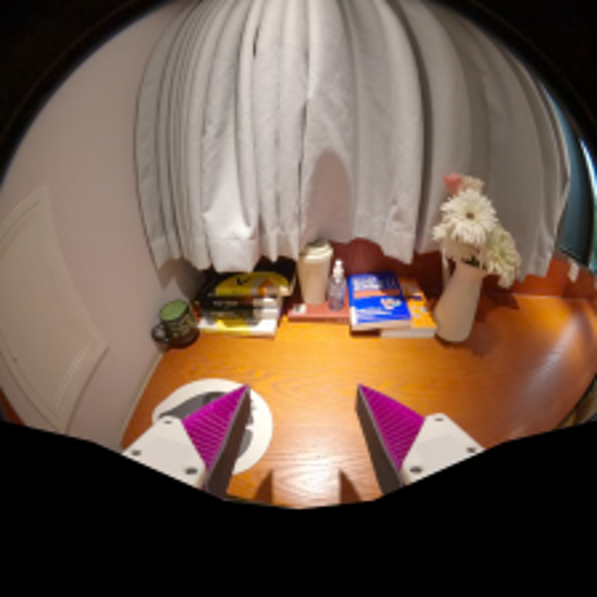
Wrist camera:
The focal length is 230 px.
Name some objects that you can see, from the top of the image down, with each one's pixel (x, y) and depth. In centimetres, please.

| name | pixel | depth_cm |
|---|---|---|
| pink flower | [454, 182] | 33.5 |
| white daisy flower | [467, 217] | 31.7 |
| white travel cup | [315, 259] | 53.1 |
| black yellow book | [270, 278] | 61.8 |
| clear spray bottle | [337, 289] | 55.7 |
| blue book | [377, 299] | 57.6 |
| white flower vase | [454, 313] | 46.9 |
| orange book | [422, 323] | 51.4 |
| green mug | [177, 326] | 50.8 |
| round white placemat | [259, 427] | 38.0 |

